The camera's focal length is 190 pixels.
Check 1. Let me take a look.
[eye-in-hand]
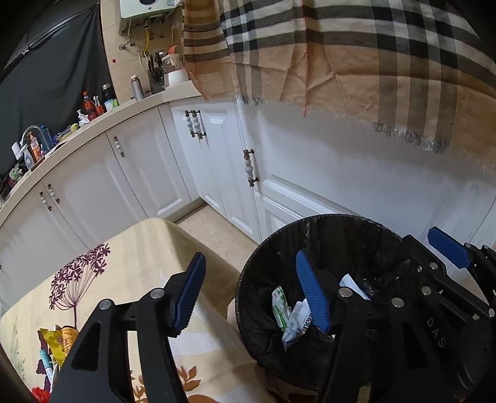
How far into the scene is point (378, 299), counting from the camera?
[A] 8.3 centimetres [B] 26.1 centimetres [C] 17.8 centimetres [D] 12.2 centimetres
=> [B] 26.1 centimetres
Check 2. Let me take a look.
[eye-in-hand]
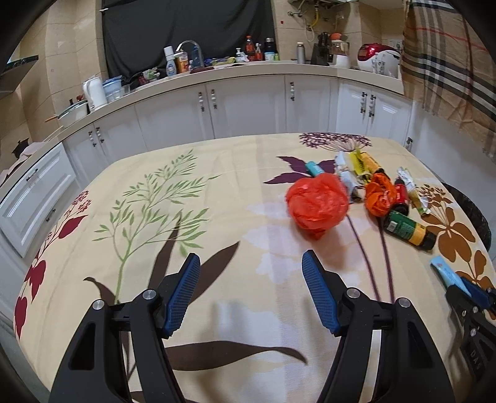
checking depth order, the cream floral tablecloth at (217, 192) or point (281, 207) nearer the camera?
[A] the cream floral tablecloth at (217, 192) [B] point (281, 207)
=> [B] point (281, 207)
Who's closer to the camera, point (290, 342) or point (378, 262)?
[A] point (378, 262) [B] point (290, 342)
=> [B] point (290, 342)
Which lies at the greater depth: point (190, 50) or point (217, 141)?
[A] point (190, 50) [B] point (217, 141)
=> [A] point (190, 50)
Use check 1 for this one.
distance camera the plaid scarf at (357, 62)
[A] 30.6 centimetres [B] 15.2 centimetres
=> [B] 15.2 centimetres
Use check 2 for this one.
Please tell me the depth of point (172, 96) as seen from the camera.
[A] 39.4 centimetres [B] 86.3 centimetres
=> [B] 86.3 centimetres
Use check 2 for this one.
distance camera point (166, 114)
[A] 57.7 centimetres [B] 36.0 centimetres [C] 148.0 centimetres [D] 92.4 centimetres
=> [D] 92.4 centimetres
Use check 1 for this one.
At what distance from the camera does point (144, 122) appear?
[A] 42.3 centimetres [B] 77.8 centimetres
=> [B] 77.8 centimetres
